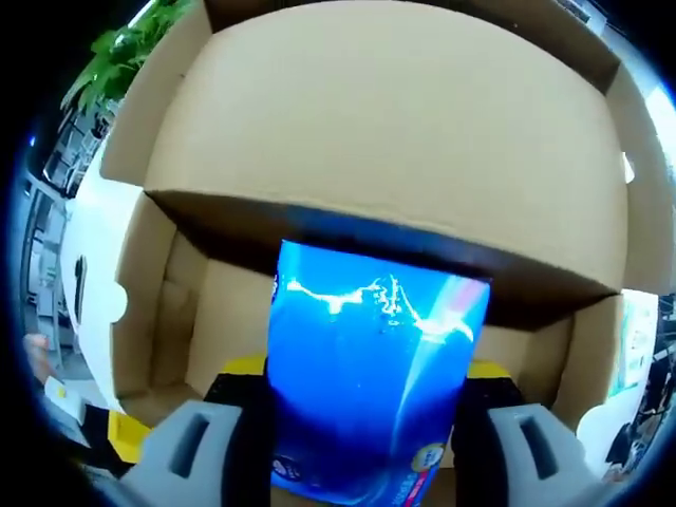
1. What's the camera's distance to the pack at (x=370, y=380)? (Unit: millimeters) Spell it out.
Seventy-five millimetres.
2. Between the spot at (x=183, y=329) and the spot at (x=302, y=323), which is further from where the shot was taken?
The spot at (x=183, y=329).
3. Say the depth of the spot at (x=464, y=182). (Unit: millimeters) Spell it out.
Sixty-two millimetres.
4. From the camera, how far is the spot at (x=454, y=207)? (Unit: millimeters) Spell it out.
Sixty-three millimetres.
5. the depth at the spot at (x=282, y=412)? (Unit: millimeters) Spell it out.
Seventy-four millimetres.
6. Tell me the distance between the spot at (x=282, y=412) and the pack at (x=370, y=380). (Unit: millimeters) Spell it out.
Forty-two millimetres.
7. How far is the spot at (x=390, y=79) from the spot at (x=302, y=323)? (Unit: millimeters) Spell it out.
Ninety-nine millimetres.
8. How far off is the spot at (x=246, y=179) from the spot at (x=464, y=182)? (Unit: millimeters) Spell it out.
Seventy-seven millimetres.
